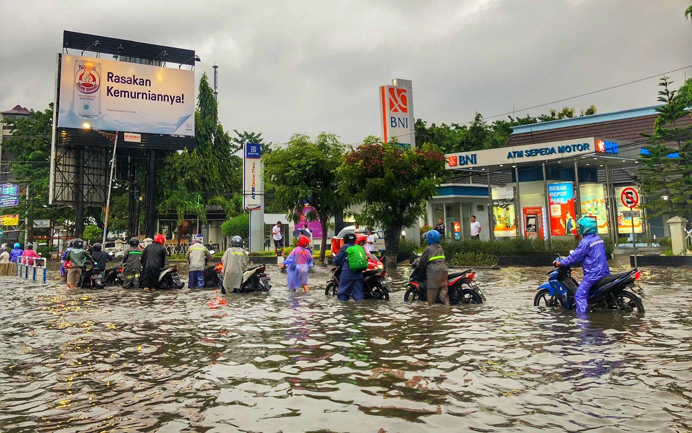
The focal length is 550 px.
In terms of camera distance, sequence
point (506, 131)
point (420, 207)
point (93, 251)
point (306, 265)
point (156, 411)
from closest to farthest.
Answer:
1. point (156, 411)
2. point (306, 265)
3. point (93, 251)
4. point (420, 207)
5. point (506, 131)

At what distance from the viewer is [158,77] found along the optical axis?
4762cm

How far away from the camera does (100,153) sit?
50.5 meters

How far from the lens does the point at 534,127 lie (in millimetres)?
44219

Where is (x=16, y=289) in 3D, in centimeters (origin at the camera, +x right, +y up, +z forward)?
(-1096, -242, 1848)

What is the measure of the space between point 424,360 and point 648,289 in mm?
9131

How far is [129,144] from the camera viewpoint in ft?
153

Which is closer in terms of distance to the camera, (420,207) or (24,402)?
(24,402)

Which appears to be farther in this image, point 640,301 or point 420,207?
point 420,207

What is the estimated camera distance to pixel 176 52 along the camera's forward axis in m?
51.1

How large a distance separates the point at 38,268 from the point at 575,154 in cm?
2505

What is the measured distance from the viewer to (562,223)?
29.5 m

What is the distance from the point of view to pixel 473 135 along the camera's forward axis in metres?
50.7

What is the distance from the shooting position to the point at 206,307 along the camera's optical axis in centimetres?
1245

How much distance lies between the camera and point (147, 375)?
20.4 feet

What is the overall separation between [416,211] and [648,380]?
18.9 metres

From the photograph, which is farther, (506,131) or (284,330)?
(506,131)

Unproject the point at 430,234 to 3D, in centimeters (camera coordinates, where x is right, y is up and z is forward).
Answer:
(177, -38, 1166)

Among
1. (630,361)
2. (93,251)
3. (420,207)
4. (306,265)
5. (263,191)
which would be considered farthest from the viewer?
(263,191)

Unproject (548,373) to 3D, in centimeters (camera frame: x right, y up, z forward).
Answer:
(215, -166, 587)

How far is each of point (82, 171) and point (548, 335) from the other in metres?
48.6

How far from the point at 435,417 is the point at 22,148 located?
6179 cm

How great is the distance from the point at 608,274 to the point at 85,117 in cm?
4408
